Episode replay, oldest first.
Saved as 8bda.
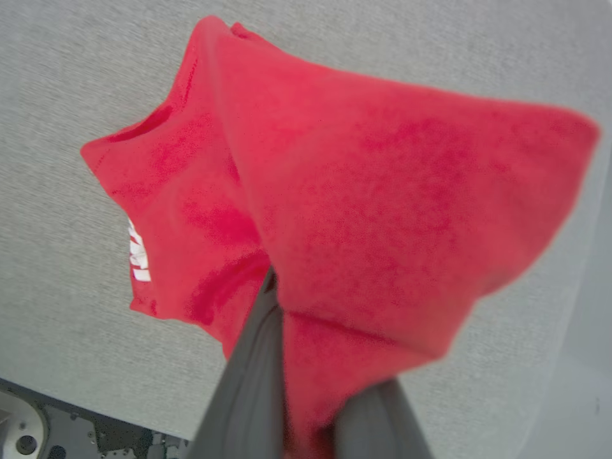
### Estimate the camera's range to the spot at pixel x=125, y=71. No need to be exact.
About 8 inches.

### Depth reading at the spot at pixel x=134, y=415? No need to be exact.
About 9 inches.

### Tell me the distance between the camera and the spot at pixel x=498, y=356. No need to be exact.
About 10 inches.

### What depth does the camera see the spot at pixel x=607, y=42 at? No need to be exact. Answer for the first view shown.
About 11 inches.

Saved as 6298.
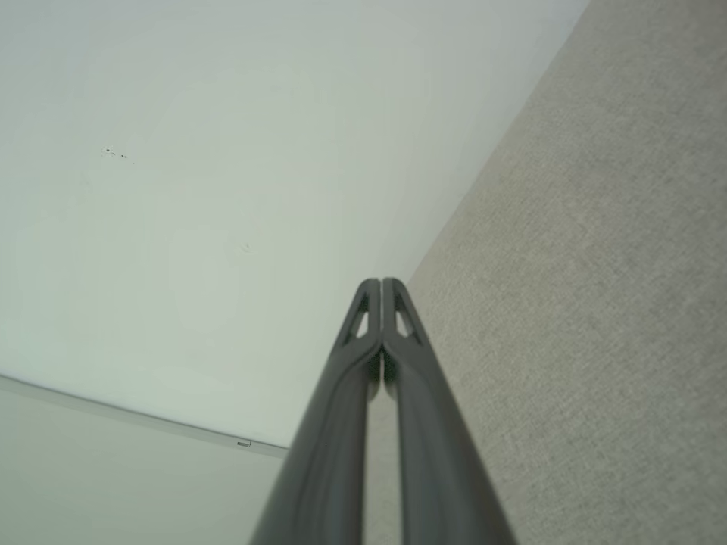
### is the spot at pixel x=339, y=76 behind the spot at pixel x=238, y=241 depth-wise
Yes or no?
No.

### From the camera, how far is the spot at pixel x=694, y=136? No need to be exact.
About 7 inches.

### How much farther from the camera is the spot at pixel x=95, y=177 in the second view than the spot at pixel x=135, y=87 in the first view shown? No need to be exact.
17 inches.

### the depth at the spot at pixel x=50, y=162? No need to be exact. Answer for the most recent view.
About 25 inches.

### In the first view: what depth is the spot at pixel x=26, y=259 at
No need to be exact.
About 8 inches.

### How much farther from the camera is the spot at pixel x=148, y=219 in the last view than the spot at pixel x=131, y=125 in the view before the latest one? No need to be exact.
19 inches.

